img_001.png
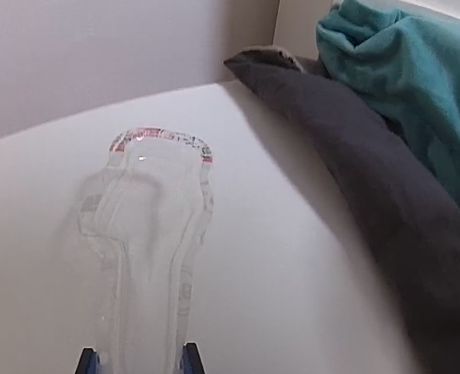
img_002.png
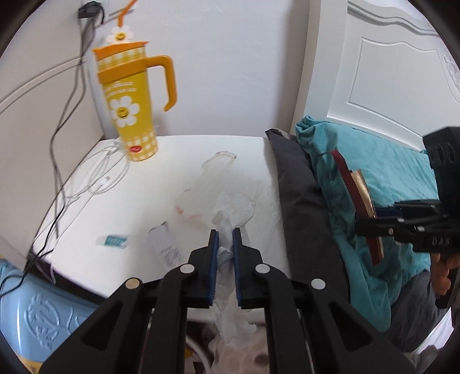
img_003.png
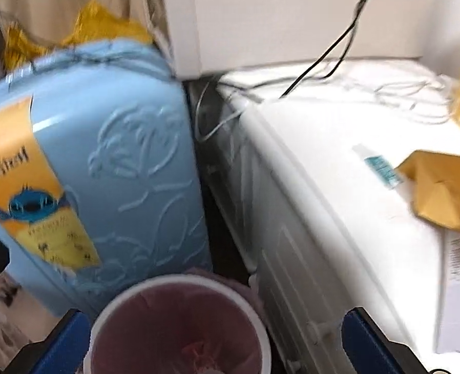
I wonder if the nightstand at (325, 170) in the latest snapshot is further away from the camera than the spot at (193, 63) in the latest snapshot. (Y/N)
N

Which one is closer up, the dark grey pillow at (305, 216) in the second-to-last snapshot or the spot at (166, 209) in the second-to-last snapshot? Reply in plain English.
Closer: the dark grey pillow at (305, 216) in the second-to-last snapshot

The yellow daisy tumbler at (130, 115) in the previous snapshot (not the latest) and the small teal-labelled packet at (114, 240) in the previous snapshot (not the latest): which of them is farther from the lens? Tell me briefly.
The yellow daisy tumbler, I'd say.

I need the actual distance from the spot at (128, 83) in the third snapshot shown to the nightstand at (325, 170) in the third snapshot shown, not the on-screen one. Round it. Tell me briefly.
Straight line: 9 in.

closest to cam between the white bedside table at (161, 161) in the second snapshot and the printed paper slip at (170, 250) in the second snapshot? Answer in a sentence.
The printed paper slip is in front.

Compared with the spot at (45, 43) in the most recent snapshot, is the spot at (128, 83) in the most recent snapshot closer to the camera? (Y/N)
Y

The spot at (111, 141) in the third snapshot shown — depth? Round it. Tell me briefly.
Somewhere near 13 in.

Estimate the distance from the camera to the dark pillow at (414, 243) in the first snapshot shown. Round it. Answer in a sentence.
It's about 6 in away.

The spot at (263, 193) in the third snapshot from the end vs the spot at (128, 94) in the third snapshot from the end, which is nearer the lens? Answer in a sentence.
I'd say the spot at (263, 193) in the third snapshot from the end.

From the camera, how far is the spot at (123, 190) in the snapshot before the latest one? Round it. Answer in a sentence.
It's 12 in away.

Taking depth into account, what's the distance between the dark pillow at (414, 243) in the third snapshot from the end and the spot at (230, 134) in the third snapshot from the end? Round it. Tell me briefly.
5 in or so.

